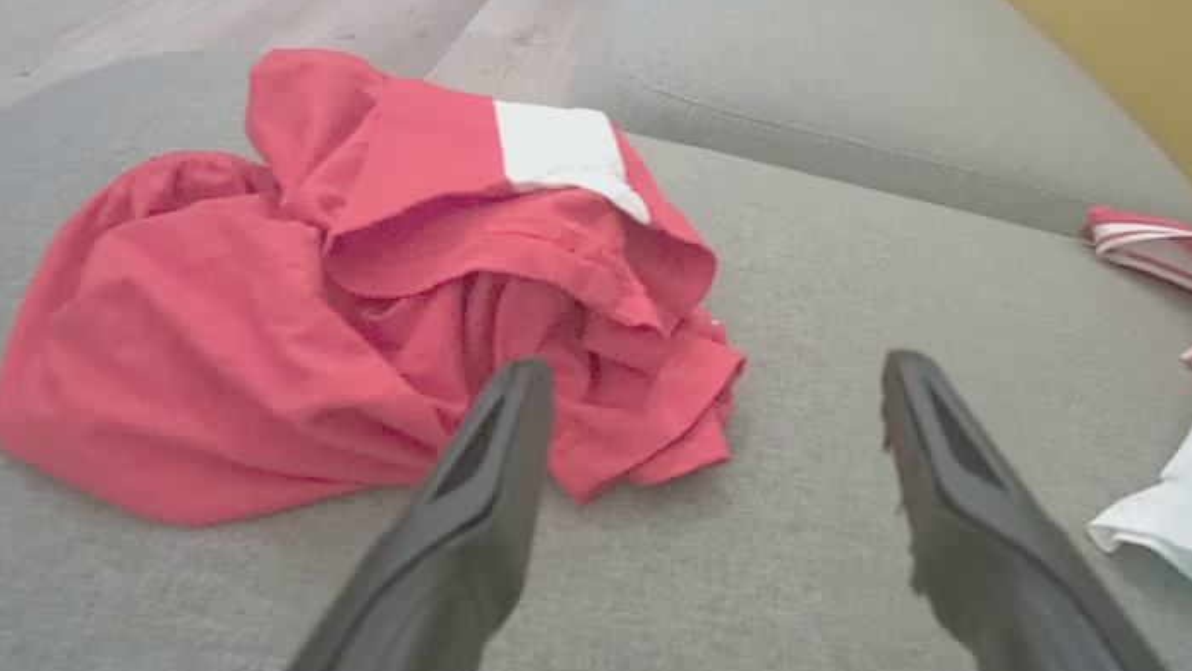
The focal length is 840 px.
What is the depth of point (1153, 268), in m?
0.445
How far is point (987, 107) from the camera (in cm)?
69.7
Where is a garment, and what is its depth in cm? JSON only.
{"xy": [280, 308], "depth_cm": 20.1}
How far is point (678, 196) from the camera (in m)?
0.391
